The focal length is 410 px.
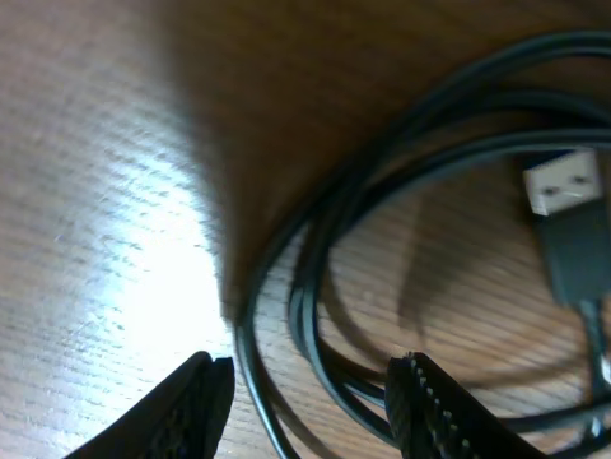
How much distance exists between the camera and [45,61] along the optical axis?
7.6 centimetres

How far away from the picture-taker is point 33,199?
3.48 inches

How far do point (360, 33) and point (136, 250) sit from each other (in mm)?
66

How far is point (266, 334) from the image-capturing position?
0.108 m

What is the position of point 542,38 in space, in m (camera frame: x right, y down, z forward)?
(0.044, -0.036, 0.076)

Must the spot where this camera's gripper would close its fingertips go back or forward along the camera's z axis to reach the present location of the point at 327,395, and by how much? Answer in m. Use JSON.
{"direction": "forward", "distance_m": 0.025}

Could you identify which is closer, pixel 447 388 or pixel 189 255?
pixel 447 388

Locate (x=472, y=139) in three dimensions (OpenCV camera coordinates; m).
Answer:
(0.035, -0.019, 0.085)

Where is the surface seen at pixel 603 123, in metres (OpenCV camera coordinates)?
(0.061, -0.022, 0.083)

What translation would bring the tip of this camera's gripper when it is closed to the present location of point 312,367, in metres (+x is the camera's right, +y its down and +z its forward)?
(0.002, 0.004, 0.019)

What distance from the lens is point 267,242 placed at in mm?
95

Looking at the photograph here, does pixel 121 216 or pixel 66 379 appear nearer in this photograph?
pixel 121 216

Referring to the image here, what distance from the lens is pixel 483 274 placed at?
10.2cm

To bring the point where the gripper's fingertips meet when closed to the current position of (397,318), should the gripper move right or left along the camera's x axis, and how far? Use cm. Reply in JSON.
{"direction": "right", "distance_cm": 2.4}

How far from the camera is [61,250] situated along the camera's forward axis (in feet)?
0.309

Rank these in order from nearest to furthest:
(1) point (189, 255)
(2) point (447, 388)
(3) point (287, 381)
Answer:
(2) point (447, 388), (1) point (189, 255), (3) point (287, 381)

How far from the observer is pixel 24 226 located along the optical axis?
3.59 inches

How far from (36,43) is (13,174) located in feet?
0.090

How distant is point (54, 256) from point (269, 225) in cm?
5.0

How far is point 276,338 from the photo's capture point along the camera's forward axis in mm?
109

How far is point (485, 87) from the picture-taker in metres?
0.081

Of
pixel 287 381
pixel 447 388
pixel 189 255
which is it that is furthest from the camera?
pixel 287 381

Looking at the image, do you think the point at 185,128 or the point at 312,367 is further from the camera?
the point at 312,367

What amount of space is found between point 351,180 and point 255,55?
3.1 cm

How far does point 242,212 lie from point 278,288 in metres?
0.022

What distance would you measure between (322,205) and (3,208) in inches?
2.72

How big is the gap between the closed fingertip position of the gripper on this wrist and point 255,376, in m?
0.023
